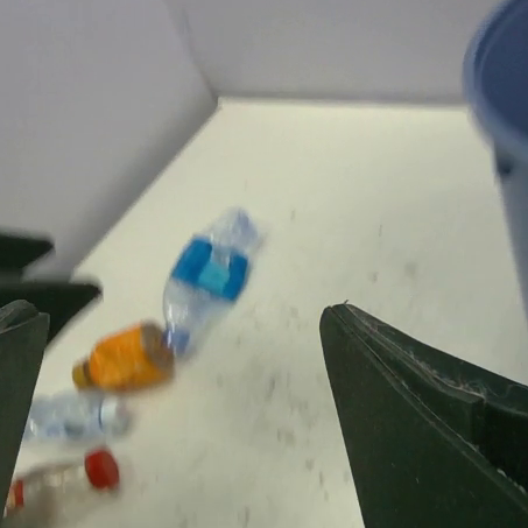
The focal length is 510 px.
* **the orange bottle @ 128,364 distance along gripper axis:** 7.1 inches.
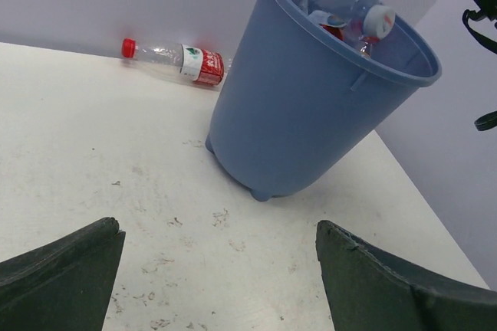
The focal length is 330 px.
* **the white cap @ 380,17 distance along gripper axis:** 12.7 inches.
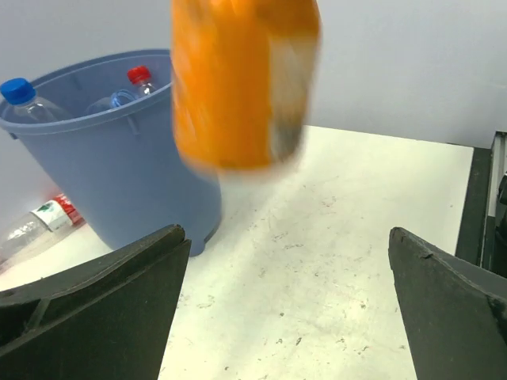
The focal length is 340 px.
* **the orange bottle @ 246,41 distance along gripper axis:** 1.5 inches.
